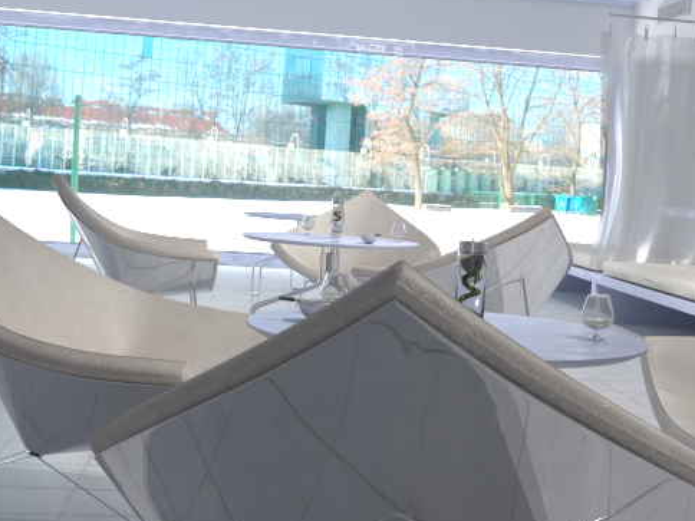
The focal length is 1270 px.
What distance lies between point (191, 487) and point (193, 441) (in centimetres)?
8

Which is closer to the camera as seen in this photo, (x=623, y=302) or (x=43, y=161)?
(x=623, y=302)

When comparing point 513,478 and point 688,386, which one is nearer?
point 513,478

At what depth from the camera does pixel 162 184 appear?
12.4 meters

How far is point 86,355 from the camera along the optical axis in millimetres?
2441

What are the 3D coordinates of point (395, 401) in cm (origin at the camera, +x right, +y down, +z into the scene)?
(5, 14, 130)

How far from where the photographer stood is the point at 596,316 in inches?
101

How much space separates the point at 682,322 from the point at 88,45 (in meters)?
6.65

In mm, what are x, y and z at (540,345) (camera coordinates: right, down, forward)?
(376, 164, 2466)

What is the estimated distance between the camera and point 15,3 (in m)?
10.4

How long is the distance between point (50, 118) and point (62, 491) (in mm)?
9421

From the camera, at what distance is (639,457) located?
1340 millimetres

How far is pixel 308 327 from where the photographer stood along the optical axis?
1300mm

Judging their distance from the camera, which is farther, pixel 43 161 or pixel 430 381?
pixel 43 161

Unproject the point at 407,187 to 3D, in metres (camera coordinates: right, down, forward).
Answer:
(0.59, -0.73, 12.59)

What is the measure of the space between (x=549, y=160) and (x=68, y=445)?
34.3 feet

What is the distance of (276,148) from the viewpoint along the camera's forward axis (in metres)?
12.5

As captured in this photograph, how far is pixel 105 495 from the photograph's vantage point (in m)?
3.26

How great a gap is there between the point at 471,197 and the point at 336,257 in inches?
270

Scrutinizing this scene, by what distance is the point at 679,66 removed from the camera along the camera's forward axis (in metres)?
8.05

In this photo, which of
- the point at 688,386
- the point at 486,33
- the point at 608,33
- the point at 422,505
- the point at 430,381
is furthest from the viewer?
the point at 486,33

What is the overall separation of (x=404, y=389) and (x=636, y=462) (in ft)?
0.88

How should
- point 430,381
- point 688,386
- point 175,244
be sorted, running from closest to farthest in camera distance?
point 430,381, point 688,386, point 175,244
